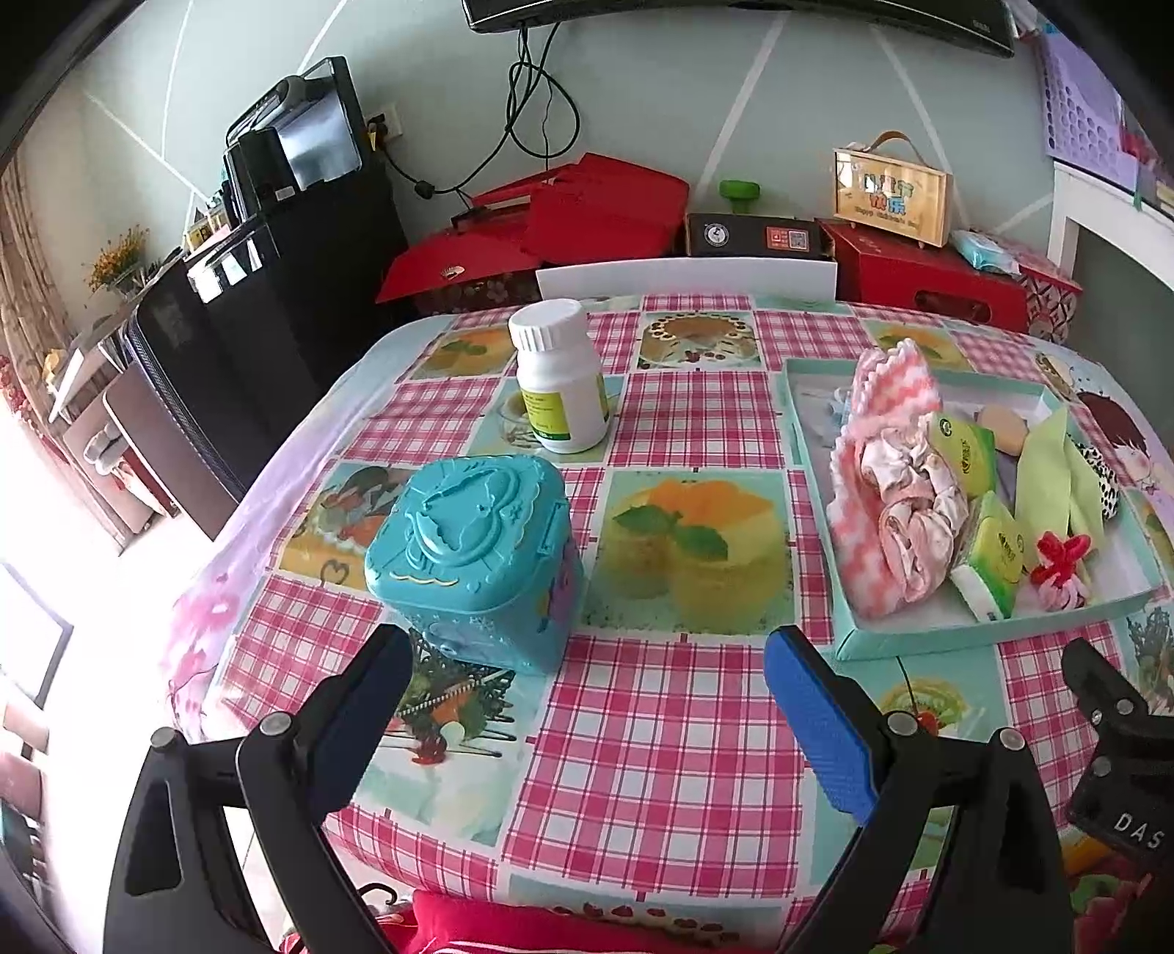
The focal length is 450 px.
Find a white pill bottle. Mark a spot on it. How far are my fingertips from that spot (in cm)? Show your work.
Where the fingertips would meet: pixel (584, 622), depth ~ 13.1 cm
White pill bottle: pixel (562, 379), depth ~ 27.9 cm
Ahead = object depth - fingertip depth = 27.9 - 13.1 = 14.8 cm
Right of the fingertips ~ -1.4 cm
Down from the fingertips ~ -11.5 cm
Total distance = sqrt(ahead**2 + right**2 + down**2) = sqrt(14.8**2 + (-1.4)**2 + (-11.5)**2) = 18.8 cm
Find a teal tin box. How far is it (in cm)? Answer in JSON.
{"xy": [474, 558], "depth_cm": 16.3}
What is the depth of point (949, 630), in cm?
15.4
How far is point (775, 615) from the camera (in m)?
0.21
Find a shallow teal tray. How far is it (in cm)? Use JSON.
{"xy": [918, 646], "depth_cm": 16.6}
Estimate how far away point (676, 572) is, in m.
0.24
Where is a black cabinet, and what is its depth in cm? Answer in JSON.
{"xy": [243, 316], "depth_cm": 62.4}
